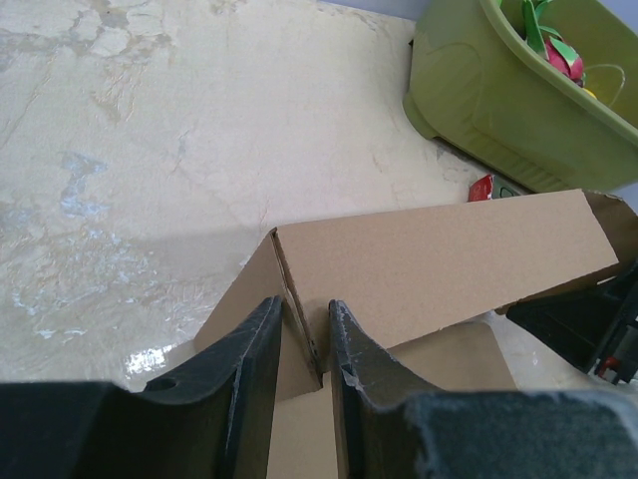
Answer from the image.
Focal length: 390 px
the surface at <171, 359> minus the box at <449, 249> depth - 9 centimetres
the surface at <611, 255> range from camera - 27 centimetres
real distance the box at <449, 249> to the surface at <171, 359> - 21 centimetres
